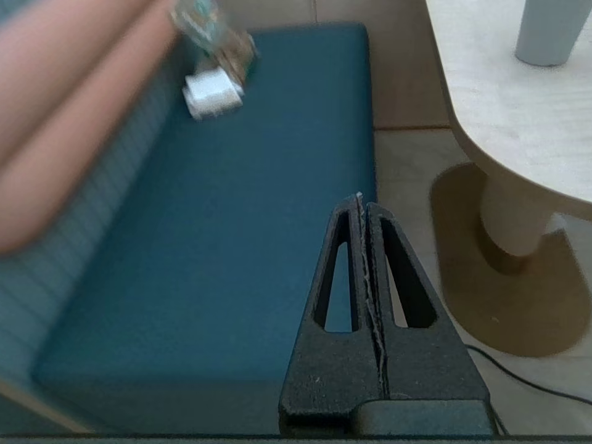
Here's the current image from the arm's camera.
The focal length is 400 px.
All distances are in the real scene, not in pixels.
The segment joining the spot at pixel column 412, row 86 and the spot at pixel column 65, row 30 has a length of 1147mm.
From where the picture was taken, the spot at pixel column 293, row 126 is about 929mm away.
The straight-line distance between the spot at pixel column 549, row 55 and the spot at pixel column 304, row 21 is 1073mm.
